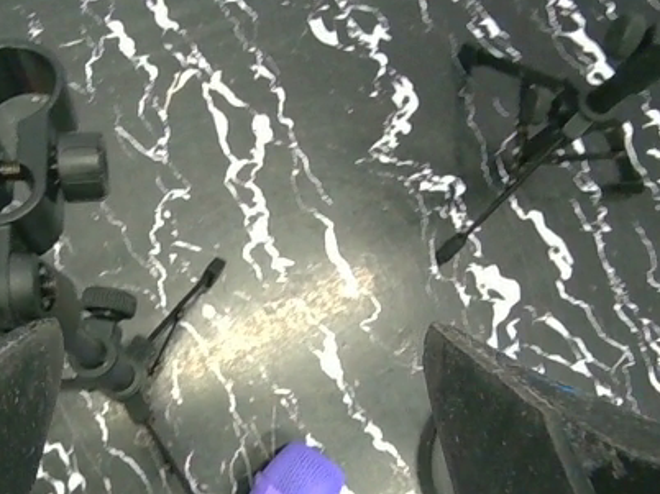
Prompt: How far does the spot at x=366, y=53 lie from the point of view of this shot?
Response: 47.3 cm

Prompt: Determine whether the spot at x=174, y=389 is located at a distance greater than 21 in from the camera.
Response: nope

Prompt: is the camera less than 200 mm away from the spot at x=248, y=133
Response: nope

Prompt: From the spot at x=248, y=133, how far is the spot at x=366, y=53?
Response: 10.8 cm

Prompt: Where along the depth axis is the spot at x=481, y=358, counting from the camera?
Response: 12.2 cm

